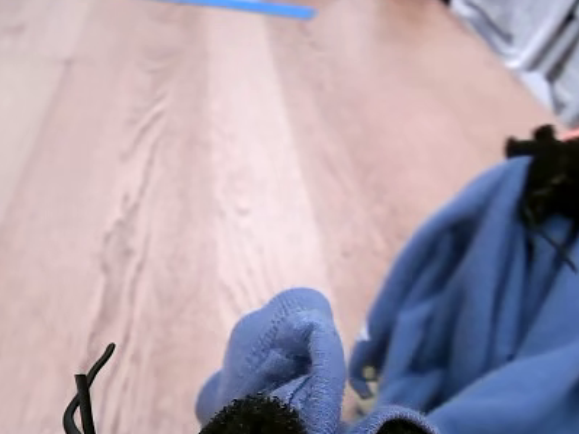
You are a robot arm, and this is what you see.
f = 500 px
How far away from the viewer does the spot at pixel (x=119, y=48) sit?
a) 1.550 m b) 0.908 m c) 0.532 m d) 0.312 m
c)
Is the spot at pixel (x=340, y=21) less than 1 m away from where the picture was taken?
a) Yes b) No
a)
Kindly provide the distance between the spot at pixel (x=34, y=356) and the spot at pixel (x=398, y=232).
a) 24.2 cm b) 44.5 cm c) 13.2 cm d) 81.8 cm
a)
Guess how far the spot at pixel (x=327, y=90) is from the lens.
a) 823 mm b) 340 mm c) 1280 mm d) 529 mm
d)
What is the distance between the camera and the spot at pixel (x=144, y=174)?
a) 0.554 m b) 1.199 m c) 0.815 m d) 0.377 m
d)
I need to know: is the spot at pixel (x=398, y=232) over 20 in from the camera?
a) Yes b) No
b)
